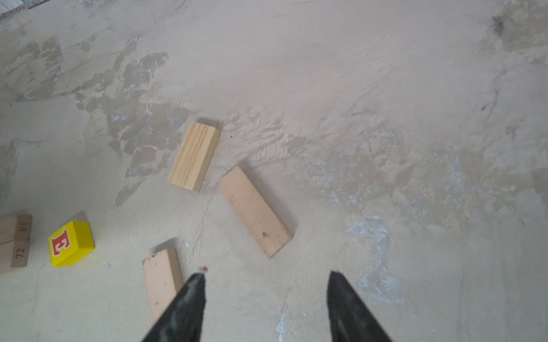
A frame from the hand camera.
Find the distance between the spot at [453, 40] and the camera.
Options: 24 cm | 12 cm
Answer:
24 cm
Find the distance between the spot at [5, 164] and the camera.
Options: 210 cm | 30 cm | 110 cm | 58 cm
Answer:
30 cm
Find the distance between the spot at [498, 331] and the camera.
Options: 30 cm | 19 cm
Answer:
19 cm
